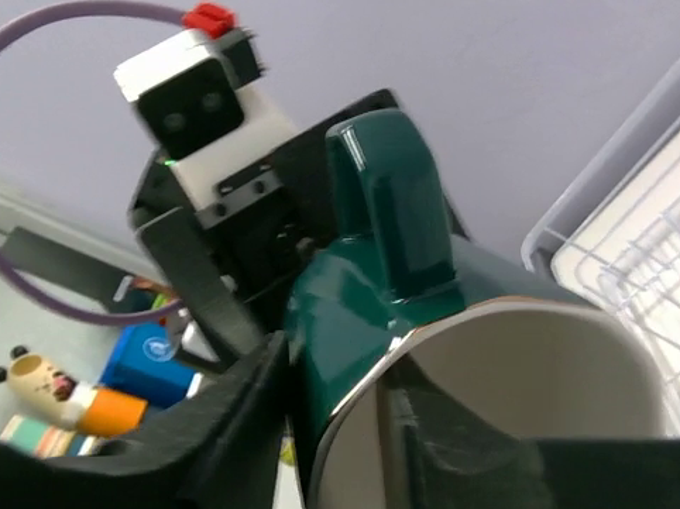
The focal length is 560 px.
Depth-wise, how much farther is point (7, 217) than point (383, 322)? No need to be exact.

28 inches

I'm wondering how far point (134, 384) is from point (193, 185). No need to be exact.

115 inches

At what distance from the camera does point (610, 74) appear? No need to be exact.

25 inches

